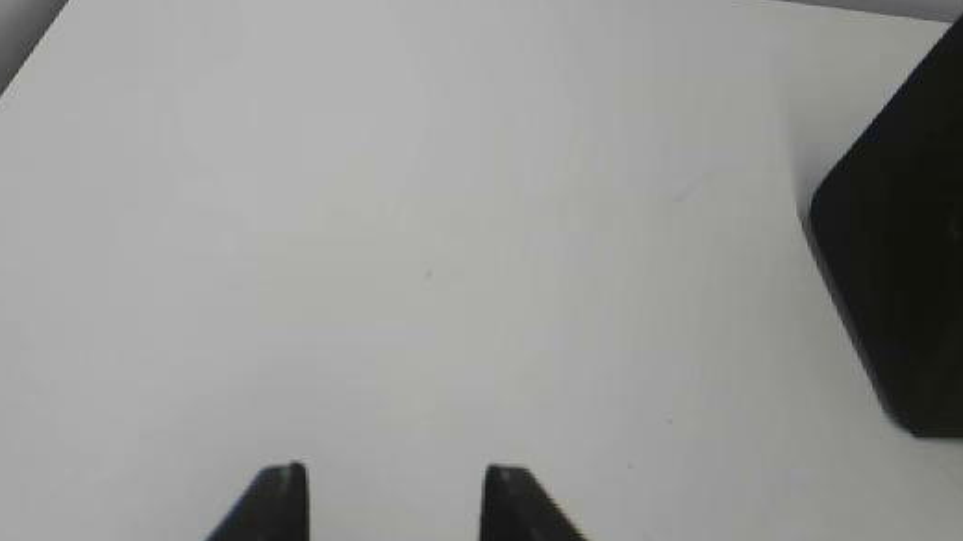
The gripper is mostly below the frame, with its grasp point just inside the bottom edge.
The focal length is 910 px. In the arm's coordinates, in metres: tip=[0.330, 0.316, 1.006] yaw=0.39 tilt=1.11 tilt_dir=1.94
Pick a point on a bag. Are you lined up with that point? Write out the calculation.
Bag: pixel (904, 256)
Spot straight below the gripper: below the picture
Gap right in the picture ≈ 0.238 m
Gap up in the picture ≈ 0.232 m
Picture right, in the arm's axes = (cos(yaw), sin(yaw)) = (cos(0.39), sin(0.39)) = (0.925, 0.380)
Picture up, in the arm's axes = (-sin(yaw), cos(yaw)) = (-0.380, 0.925)
Move = gap right · picture right + gap up · picture up = 0.238 · (0.925, 0.380) + 0.232 · (-0.380, 0.925) = (0.132, 0.305) m
Target = tip + move = (0.330, 0.316) + (0.132, 0.305) = (0.462, 0.621) m
Length of the move = √(0.132² + 0.305²) = 0.332 m
Lined up (within 0.02 m)? 0.332 ≥ 0.02, so no
